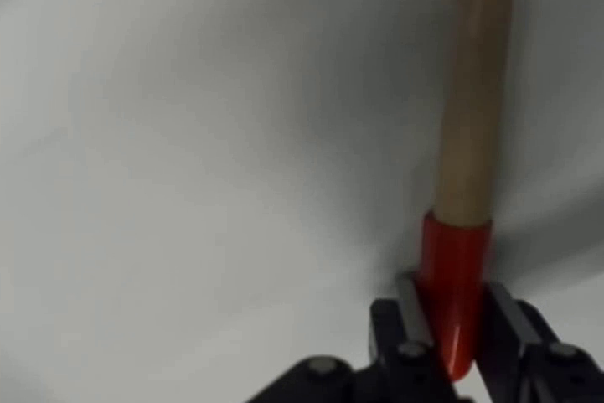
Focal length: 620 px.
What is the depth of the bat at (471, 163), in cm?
14.5
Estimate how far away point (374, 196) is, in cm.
16.3
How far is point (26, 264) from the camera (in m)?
0.183
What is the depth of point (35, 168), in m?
0.166
